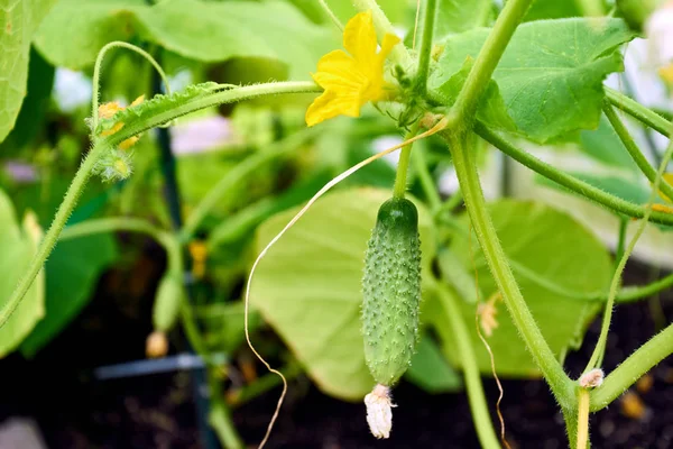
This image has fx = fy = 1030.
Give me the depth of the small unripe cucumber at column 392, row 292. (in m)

Around 0.419 m.

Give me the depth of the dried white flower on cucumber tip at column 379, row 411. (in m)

Around 0.398 m.

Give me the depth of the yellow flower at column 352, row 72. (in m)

Around 0.394 m.

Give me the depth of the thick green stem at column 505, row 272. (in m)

Around 0.414 m.

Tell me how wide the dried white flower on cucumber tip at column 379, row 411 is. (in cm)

Around 1.0 cm.

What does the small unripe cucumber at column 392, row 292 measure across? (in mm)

Around 23 mm.

